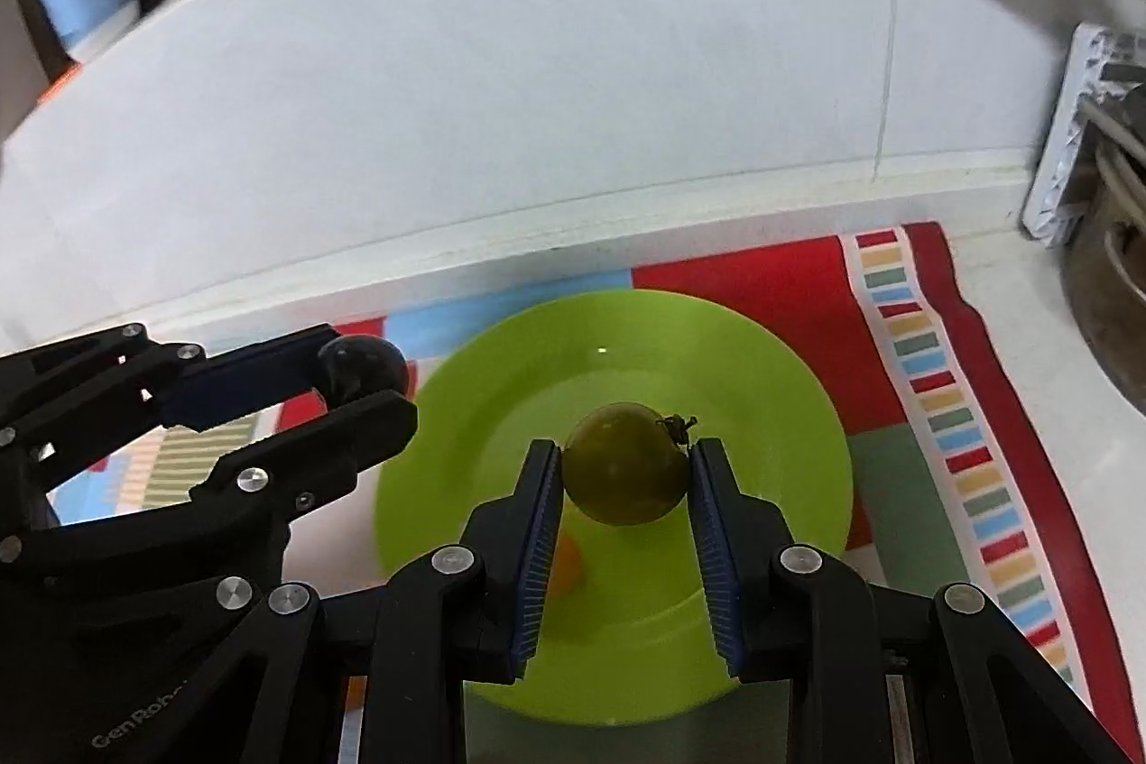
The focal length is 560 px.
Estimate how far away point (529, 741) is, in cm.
17.0
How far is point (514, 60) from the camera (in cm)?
24.4
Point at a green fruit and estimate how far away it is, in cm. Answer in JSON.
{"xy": [623, 460], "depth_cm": 11.1}
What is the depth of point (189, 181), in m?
0.256
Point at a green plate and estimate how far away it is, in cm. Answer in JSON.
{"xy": [623, 652], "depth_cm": 18.6}
